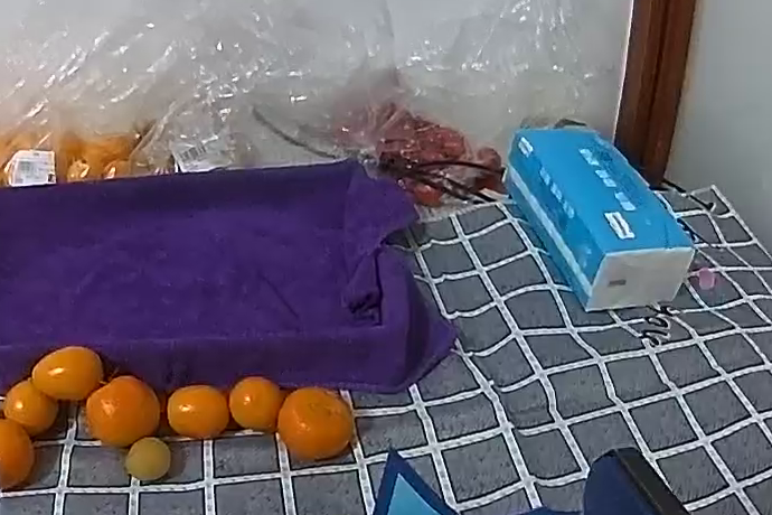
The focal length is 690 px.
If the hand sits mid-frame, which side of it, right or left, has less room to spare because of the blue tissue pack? Right.
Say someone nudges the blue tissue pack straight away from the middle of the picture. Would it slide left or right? Right.
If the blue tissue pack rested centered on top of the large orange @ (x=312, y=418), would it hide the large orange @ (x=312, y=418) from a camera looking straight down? Yes.
